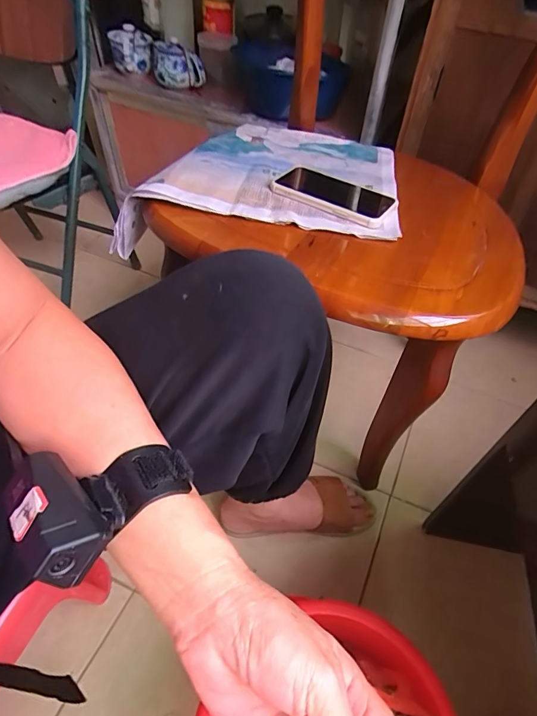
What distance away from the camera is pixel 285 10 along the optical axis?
41.53 inches

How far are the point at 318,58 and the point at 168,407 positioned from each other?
62.3cm

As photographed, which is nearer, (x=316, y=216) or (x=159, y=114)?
(x=316, y=216)

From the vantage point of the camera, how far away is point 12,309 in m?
0.25

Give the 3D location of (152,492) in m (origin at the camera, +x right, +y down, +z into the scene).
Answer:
(-0.064, 0.075, 0.226)

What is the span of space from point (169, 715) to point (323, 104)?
1.05 metres

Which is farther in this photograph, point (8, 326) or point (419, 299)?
point (419, 299)

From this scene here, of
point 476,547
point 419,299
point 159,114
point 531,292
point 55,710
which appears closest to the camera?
point 419,299

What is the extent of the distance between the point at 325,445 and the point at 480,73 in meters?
0.69

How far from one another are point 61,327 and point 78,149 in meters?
0.66

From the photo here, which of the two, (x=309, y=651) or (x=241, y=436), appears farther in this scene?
(x=241, y=436)

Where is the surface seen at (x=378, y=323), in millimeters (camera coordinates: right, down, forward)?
(105, -32, 393)

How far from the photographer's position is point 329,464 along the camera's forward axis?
2.362 ft

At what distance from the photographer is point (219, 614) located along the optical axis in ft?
0.66

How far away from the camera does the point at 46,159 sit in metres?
0.81

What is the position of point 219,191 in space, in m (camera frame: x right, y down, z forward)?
(-0.057, -0.193, 0.501)

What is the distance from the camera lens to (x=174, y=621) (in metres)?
0.21

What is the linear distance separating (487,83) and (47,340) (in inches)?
33.26

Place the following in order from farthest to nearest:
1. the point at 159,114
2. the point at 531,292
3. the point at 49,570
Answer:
1. the point at 159,114
2. the point at 531,292
3. the point at 49,570

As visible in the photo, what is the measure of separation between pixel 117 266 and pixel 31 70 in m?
0.61

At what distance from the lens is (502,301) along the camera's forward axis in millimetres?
395

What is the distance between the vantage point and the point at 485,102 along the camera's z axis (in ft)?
2.60

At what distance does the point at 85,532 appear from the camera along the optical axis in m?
0.19
